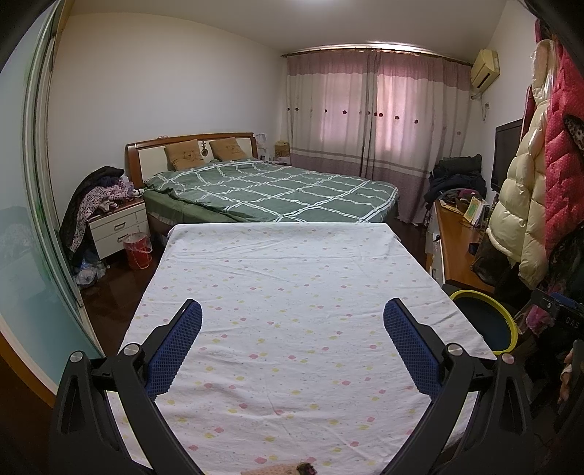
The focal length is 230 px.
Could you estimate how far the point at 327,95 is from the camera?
2.928m

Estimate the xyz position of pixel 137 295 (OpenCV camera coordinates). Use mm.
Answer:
(-1136, 401, 1357)

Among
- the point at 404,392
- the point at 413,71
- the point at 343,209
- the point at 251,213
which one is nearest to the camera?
the point at 404,392

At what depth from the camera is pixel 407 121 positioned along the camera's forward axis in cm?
246.4

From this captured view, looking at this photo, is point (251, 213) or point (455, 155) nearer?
point (251, 213)

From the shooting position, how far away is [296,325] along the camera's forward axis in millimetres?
330

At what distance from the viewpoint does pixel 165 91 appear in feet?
6.006

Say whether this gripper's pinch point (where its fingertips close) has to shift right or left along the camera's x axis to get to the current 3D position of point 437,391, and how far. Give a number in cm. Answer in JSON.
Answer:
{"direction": "right", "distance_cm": 5.2}

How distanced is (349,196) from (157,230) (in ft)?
5.568

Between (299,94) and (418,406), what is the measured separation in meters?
3.960

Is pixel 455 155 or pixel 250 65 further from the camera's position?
pixel 250 65

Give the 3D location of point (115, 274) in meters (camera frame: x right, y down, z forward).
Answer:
(-1.519, 0.295, 1.514)

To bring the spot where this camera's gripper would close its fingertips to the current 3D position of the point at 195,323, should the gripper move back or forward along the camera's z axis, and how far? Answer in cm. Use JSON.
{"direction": "back", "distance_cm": 3.0}

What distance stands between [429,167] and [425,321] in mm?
2988

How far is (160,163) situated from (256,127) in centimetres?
171.2

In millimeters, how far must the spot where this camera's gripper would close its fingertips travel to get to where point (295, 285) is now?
294

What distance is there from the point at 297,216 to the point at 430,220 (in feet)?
5.211

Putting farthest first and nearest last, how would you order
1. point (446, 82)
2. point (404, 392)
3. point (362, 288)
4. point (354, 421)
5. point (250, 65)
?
point (250, 65), point (446, 82), point (362, 288), point (404, 392), point (354, 421)

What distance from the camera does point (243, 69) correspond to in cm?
254.8

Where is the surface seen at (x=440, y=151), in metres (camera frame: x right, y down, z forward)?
(2.098, -1.244, 2.421)

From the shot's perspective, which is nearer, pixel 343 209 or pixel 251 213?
pixel 251 213

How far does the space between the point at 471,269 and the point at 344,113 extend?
2.946 meters

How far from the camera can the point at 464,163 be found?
2017 mm

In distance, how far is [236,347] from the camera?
0.928ft

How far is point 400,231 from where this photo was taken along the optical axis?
2643mm

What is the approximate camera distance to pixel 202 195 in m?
1.598

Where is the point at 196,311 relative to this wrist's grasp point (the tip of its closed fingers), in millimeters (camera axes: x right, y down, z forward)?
(-47, 1, -27)
